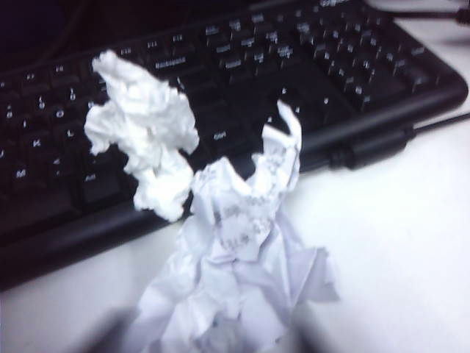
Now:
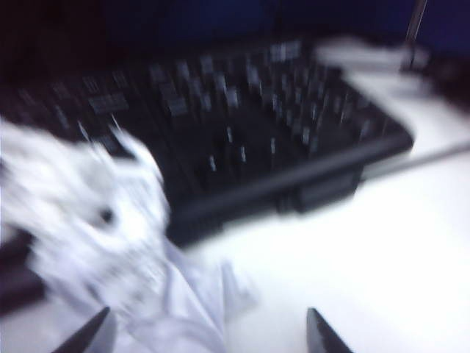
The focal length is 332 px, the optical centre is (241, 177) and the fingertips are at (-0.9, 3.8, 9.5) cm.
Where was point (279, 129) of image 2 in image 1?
[331, 82]
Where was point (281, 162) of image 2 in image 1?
[334, 115]
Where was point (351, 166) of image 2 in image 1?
[403, 119]
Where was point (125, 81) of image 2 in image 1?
[183, 41]
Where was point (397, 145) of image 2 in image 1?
[451, 97]
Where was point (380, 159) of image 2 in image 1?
[433, 112]
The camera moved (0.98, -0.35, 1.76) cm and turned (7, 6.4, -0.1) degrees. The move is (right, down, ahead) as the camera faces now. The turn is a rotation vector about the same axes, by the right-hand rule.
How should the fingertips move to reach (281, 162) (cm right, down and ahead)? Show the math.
Same point in image 1: (334, 115)
Lens distortion: small
Without the rotation = (334, 115) rotated by (-7, -6.4, 0.1) degrees = (294, 157)
Parallax in x = 294 - 281 = 13 px
Pixels from centre = 294 - 241 = 53 px
Depth = (focal length · move right - pixels from centre · move ahead) / parallax = (332 · 0.98 - 53 · 1.76) / 13 = (325.36 - 93.28) / 13 = 232.08 / 13 = 17.9 cm
Right of the camera = (x - centre x) · depth / focal length = (281 - 241) · 17.9 / 332 = 2.2 cm
Down from the camera = (y - centre y) · depth / focal length = (162 - 177) · 17.9 / 332 = -0.8 cm
From the fingertips = (right, down, depth) - fingertips = (2.2, -0.8, 17.9) - (-0.9, 3.8, 9.5) = (3.1, -4.6, 8.4) cm
Between the fingers? no
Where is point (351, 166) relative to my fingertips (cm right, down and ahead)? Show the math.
Same point in image 1: (403, 119)
Lens distortion: small
Without the rotation = (403, 119) rotated by (-7, -6.4, 0.1) degrees = (358, 162)
Parallax in x = 358 - 351 = 7 px, too small to triangulate
Depth ≈ 19.6 cm
Right of the camera = (x - centre x) · depth / focal length = (351 - 241) · 19.6 / 332 = 6.5 cm
Down from the camera = (y - centre y) · depth / focal length = (166 - 177) · 19.6 / 332 = -0.6 cm
From the fingertips = (right, down, depth) - fingertips = (6.5, -0.6, 19.6) - (-0.9, 3.8, 9.5) = (7.4, -4.4, 10.1) cm
Between the fingers? no
